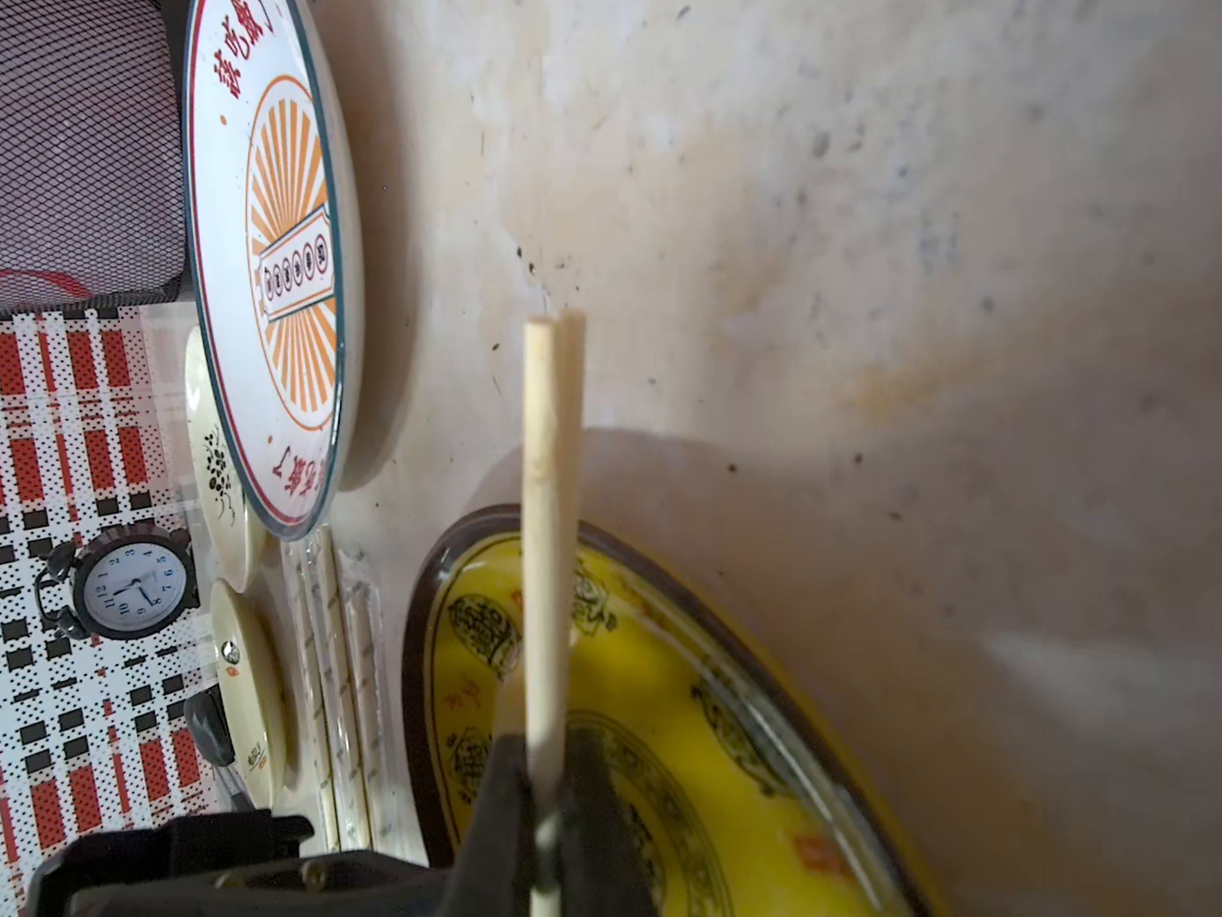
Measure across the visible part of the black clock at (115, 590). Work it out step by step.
Real span ≈ 10.9 cm
Edge pixels: (106, 529), (124, 640)
Span in the image = √((124 − 106)² + (640 − 529)²) = 112 px
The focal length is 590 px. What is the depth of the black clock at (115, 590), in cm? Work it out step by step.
Distance = focal length × real span ÷ span in the image = 590 × 10.9 ÷ 112 = 57.4 cm
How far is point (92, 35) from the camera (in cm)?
29.4
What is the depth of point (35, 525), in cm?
69.4
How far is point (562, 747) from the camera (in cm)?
8.7
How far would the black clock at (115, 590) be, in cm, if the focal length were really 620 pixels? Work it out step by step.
Distance = focal length × real span ÷ span in the image = 620 × 10.9 ÷ 112 = 60.3 cm
